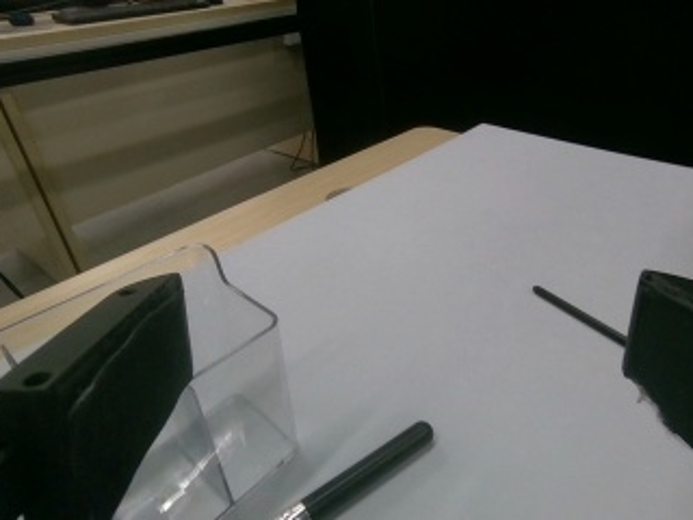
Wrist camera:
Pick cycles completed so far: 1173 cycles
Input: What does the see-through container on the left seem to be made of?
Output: It seems to be made of clear plastic.
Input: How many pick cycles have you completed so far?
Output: 1173 cycles
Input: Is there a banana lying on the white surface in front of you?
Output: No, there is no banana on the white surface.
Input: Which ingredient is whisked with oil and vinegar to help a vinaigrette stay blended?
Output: Mustard
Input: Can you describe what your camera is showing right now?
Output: Two black gripper fingers are over a white surface on a light wooden table, with a clear divided container and dark, slim stick-like objects nearby, and another wooden desk in the background.
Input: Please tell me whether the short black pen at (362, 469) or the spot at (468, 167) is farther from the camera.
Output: the spot at (468, 167)
